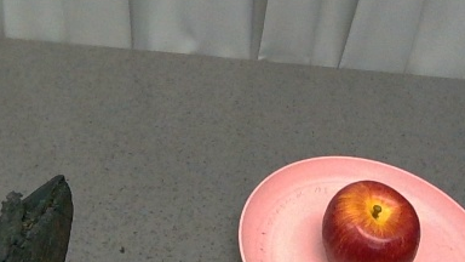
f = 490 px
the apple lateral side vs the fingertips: right
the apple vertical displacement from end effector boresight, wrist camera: down 211mm
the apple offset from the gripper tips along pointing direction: 202mm
